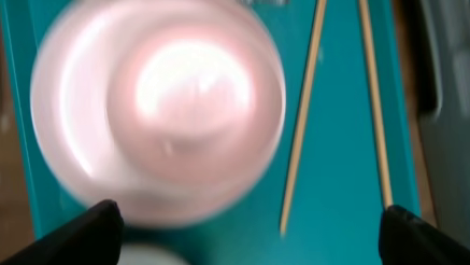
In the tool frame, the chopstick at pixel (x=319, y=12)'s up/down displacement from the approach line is 0.5 cm up.
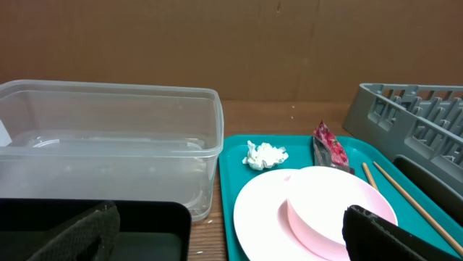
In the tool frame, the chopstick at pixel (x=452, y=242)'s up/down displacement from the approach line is 17.6 cm down.
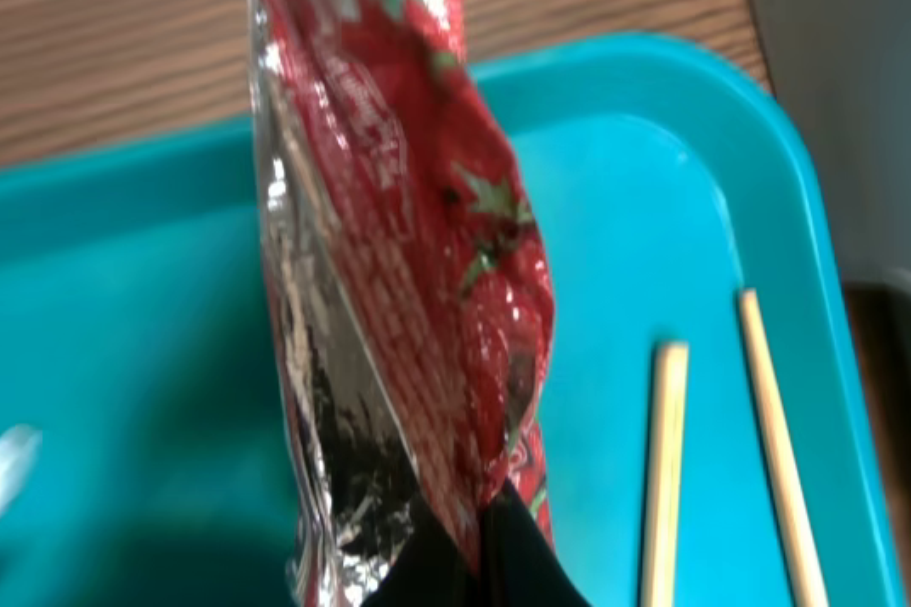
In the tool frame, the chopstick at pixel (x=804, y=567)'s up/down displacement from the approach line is 5.9 cm down.
